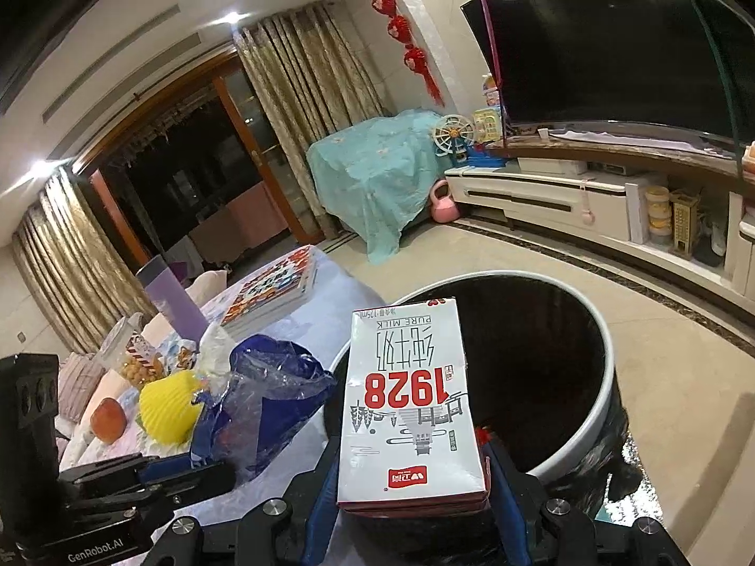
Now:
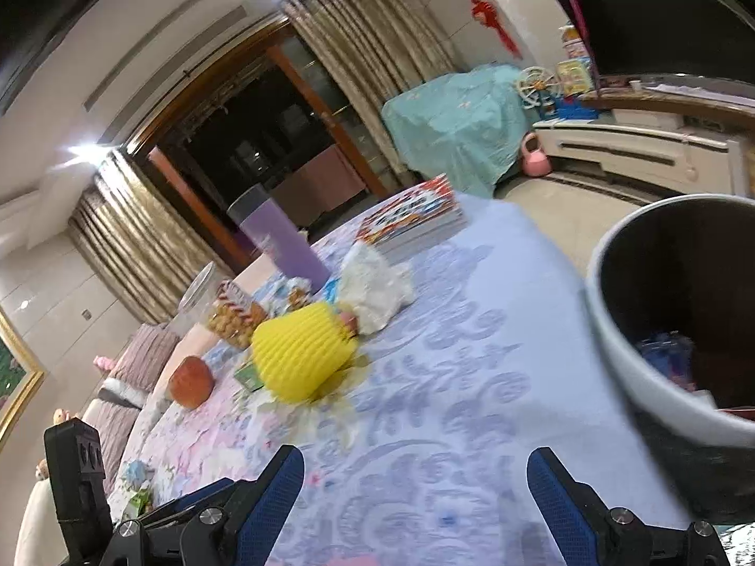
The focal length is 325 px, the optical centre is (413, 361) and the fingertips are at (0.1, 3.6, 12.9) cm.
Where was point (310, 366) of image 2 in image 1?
[172, 421]
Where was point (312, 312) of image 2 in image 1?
[176, 379]
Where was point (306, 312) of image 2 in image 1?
[172, 379]
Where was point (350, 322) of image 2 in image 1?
[203, 386]
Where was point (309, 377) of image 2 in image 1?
[173, 428]
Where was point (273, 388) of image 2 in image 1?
[151, 435]
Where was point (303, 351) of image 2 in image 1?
[168, 409]
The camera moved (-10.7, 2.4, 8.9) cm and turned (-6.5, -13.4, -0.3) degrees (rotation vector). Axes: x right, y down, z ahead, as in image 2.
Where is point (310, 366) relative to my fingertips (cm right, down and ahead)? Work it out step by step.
Same point in image 1: (172, 421)
Lens distortion: too large to triangulate
Depth by eye ≈ 24.2 cm
Right of the camera ≈ -8.0 cm
Down from the camera ≈ 0.4 cm
Offset = (right, down, depth) - fingertips = (-8.0, 0.4, 24.2) - (0.1, 3.6, 12.9) = (-8.1, -3.2, 11.3) cm
Between the fingers? no
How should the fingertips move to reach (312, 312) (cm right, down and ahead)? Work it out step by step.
Same point in image 1: (176, 379)
Lens distortion: too large to triangulate
Depth by eye ≈ 25.1 cm
Right of the camera ≈ -8.1 cm
Down from the camera ≈ -4.0 cm
Offset = (right, down, depth) - fingertips = (-8.1, -4.0, 25.1) - (0.1, 3.6, 12.9) = (-8.2, -7.6, 12.2) cm
Between the fingers? no
